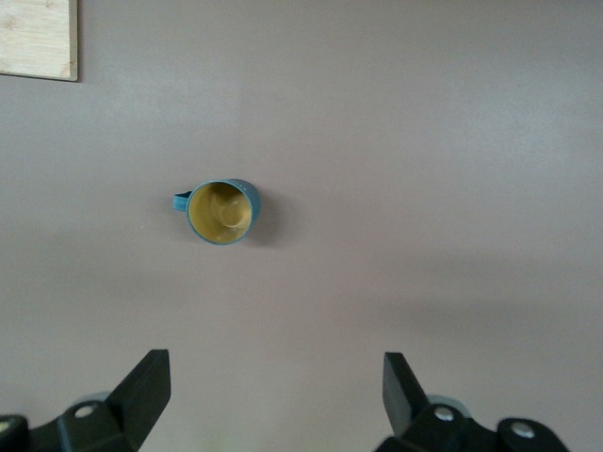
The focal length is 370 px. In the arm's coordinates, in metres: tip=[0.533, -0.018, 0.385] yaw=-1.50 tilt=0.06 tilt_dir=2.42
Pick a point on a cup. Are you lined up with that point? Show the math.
Cup: at (220, 207)
Going straight down, the gripper lands at: (304, 227)
Gap right in the picture ~ -0.124 m
Gap up in the picture ~ 0.031 m
Picture right, in the arm's axes = (cos(yaw), sin(yaw)) = (cos(-1.50), sin(-1.50)) = (0.071, -0.997)
Picture up, in the arm's axes = (-sin(yaw), cos(yaw)) = (0.997, 0.071)
Move = gap right * picture right + gap up * picture up = -0.124 * (0.071, -0.997) + 0.031 * (0.997, 0.071) = (0.022, 0.126) m
New position = tip + move = (0.533, -0.018) + (0.022, 0.126) = (0.555, 0.108) m
Length of the move = sqrt(0.022**2 + 0.126**2) = 0.128 m
Lined up (within 0.02 m)? 0.128 >= 0.02, so no
